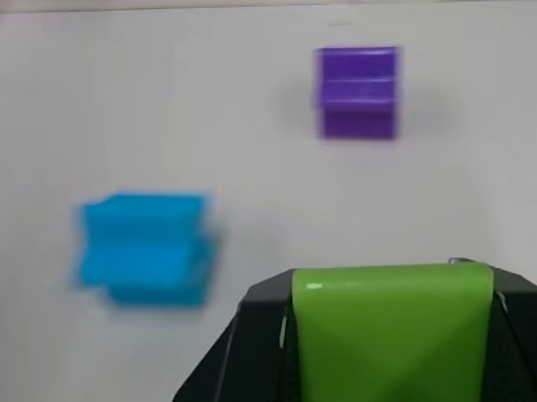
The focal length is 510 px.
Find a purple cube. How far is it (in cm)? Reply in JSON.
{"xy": [359, 85], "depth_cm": 19.5}
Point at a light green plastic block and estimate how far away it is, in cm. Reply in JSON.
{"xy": [390, 337], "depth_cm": 7.6}
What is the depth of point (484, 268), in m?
0.08
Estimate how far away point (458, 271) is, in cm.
7.7
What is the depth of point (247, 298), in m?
0.07
